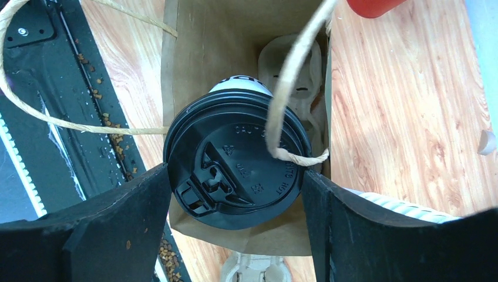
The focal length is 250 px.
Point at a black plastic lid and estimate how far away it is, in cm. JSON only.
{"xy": [235, 186], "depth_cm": 14.2}
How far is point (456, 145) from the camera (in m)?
0.536
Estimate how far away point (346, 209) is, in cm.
8.1
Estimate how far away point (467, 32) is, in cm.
52.7
